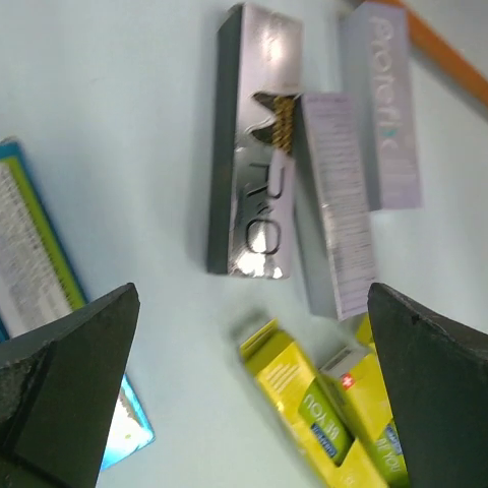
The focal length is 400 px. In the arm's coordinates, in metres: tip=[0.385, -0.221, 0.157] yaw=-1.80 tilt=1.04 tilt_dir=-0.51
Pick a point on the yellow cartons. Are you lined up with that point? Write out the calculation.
Yellow cartons: at (310, 401)
Going straight down, the gripper lands at: (168, 290)
Gap right in the image ≈ 0.104 m
Gap up in the image ≈ -0.084 m
Image right, in the arm's axes = (cos(yaw), sin(yaw)) = (cos(-1.80), sin(-1.80)) = (-0.227, -0.974)
Image up, in the arm's axes = (-sin(yaw), cos(yaw)) = (0.974, -0.227)
Move = gap right × image right + gap up × image up = 0.104 × (-0.227, -0.974) + (-0.084) × (0.974, -0.227) = (-0.105, -0.082) m
Target = tip + move = (0.385, -0.221) + (-0.105, -0.082) = (0.280, -0.303) m
Length of the move = √((-0.105)² + (-0.082)²) = 0.133 m
Lined up (within 0.02 m)? 0.133 ≥ 0.02, so no
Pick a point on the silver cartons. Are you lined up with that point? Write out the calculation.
Silver cartons: at (255, 192)
Going straight down, the gripper lands at: (168, 290)
Gap right in the image ≈ 0.046 m
Gap up in the image ≈ 0.063 m
Image right, in the arm's axes = (cos(yaw), sin(yaw)) = (cos(-1.80), sin(-1.80)) = (-0.227, -0.974)
Image up, in the arm's axes = (-sin(yaw), cos(yaw)) = (0.974, -0.227)
Move = gap right × image right + gap up × image up = 0.046 × (-0.227, -0.974) + 0.063 × (0.974, -0.227) = (0.051, -0.059) m
Target = tip + move = (0.385, -0.221) + (0.051, -0.059) = (0.436, -0.280) m
Length of the move = √(0.051² + (-0.059)²) = 0.078 m
Lined up (within 0.02 m)? 0.078 ≥ 0.02, so no
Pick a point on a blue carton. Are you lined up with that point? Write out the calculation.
Blue carton: at (10, 244)
Going straight down, the gripper lands at: (168, 290)
Gap right in the image ≈ -0.091 m
Gap up in the image ≈ 0.025 m
Image right, in the arm's axes = (cos(yaw), sin(yaw)) = (cos(-1.80), sin(-1.80)) = (-0.227, -0.974)
Image up, in the arm's axes = (-sin(yaw), cos(yaw)) = (0.974, -0.227)
Move = gap right × image right + gap up × image up = -0.091 × (-0.227, -0.974) + 0.025 × (0.974, -0.227) = (0.045, 0.083) m
Target = tip + move = (0.385, -0.221) + (0.045, 0.083) = (0.430, -0.138) m
Length of the move = √(0.045² + 0.083²) = 0.094 m
Lined up (within 0.02 m)? 0.094 ≥ 0.02, so no
